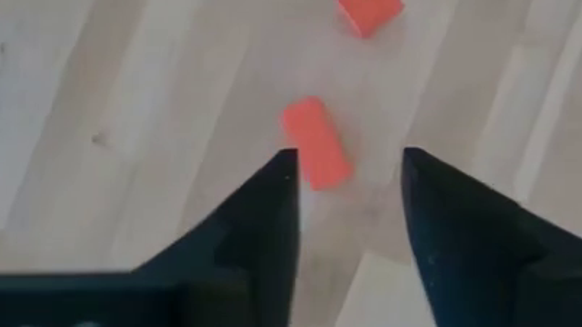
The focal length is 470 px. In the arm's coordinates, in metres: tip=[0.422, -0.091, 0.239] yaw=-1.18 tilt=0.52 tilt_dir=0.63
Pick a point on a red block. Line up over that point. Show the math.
Red block: at (317, 145)
Spot straight below the gripper: (364, 169)
Gap right in the image ≈ -0.032 m
Gap up in the image ≈ 0.017 m
Image right, in the arm's axes = (cos(yaw), sin(yaw)) = (cos(-1.18), sin(-1.18)) = (0.381, -0.925)
Image up, in the arm's axes = (-sin(yaw), cos(yaw)) = (0.925, 0.381)
Move = gap right * image right + gap up * image up = -0.032 * (0.381, -0.925) + 0.017 * (0.925, 0.381) = (0.004, 0.036) m
New position = tip + move = (0.422, -0.091) + (0.004, 0.036) = (0.426, -0.055) m
Distance to move = sqrt(0.004^2 + 0.036^2) = 0.036 m
Lined up already (within 0.02 m)? 0.036 >= 0.02, so no
